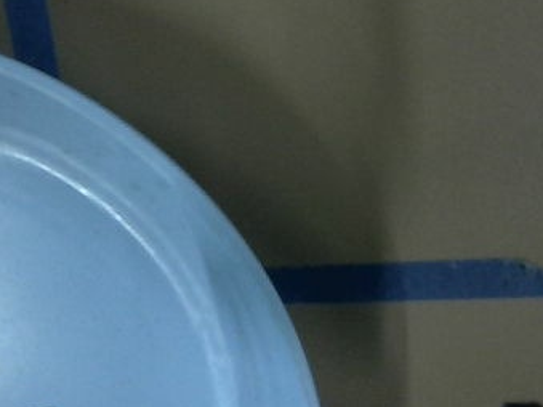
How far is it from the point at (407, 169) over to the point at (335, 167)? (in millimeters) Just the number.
16

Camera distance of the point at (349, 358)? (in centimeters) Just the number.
18.2

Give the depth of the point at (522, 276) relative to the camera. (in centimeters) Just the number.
17.1

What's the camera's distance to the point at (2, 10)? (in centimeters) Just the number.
16.1

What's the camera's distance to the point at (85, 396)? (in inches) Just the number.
7.5

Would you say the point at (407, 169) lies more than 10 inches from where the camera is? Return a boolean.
false

